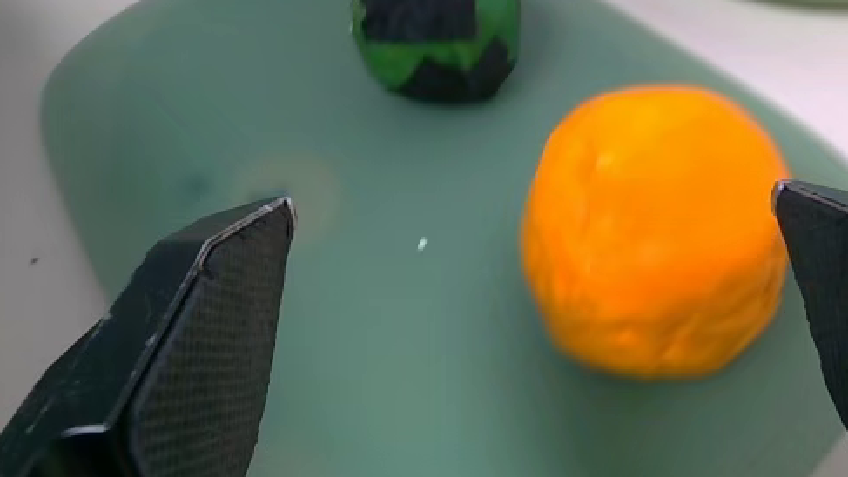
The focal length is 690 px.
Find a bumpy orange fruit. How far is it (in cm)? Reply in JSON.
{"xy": [655, 260], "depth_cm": 14.1}
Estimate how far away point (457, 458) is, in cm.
16.5
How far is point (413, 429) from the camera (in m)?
0.171
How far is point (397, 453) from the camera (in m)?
0.168
